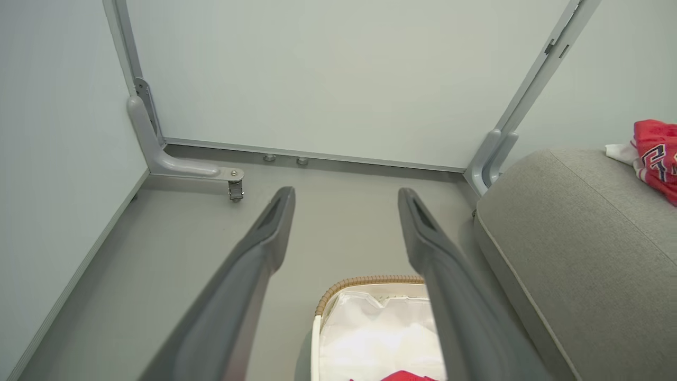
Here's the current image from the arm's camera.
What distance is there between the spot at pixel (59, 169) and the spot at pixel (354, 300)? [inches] Straight line: 20.0 in.
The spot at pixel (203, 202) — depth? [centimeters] Roughly 70.3 cm.
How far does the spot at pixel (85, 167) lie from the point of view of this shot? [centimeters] 42.0 cm, roughly.
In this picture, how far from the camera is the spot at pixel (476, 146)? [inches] About 33.2 in from the camera.
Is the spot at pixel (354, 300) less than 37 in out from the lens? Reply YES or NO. YES
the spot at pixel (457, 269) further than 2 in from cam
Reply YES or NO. YES
